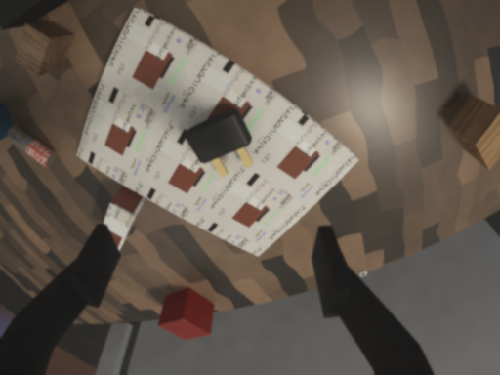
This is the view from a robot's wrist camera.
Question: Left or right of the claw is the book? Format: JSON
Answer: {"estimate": "left"}

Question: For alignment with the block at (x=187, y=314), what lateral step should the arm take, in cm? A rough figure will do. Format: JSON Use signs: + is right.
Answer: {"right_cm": -6}

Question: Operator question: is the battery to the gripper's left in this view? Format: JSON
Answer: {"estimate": true}

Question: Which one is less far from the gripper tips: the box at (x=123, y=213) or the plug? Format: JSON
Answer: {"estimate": "plug"}

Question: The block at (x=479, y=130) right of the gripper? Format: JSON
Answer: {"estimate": true}

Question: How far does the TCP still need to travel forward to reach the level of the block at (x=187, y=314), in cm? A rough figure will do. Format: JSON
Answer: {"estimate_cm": 7}

